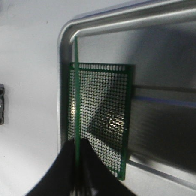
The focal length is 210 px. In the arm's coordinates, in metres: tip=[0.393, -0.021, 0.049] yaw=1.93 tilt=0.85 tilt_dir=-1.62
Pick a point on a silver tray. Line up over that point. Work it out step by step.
Silver tray: at (63, 51)
Spot straight below the gripper: (122, 141)
Error right in the picture ≈ -0.053 m
Error up in the picture ≈ 0.067 m
Picture right, in the arm's axes = (cos(yaw), sin(yaw)) = (cos(1.93), sin(1.93)) = (-0.352, 0.936)
Picture up, in the arm's axes = (-sin(yaw), cos(yaw)) = (-0.936, -0.352)
Move = error right × picture right + error up × picture up = -0.053 × (-0.352, 0.936) + 0.067 × (-0.936, -0.352) = (-0.044, -0.073) m
New position = tip + move = (0.393, -0.021) + (-0.044, -0.073) = (0.349, -0.094) m
Distance to move = √((-0.044)² + (-0.073)²) = 0.085 m
Lined up to begin with (within 0.02 m)? 0.085 ≥ 0.02, so no
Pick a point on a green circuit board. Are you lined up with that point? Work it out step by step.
Green circuit board: at (76, 85)
Spot straight below the gripper: (122, 141)
Error right in the picture ≈ -0.005 m
Error up in the picture ≈ 0.038 m
Picture right, in the arm's axes = (cos(yaw), sin(yaw)) = (cos(1.93), sin(1.93)) = (-0.352, 0.936)
Picture up, in the arm's axes = (-sin(yaw), cos(yaw)) = (-0.936, -0.352)
Move = error right × picture right + error up × picture up = -0.005 × (-0.352, 0.936) + 0.038 × (-0.936, -0.352) = (-0.034, -0.018) m
New position = tip + move = (0.393, -0.021) + (-0.034, -0.018) = (0.359, -0.039) m
Distance to move = √((-0.034)² + (-0.018)²) = 0.038 m
Lined up (within 0.02 m)? 0.038 ≥ 0.02, so no
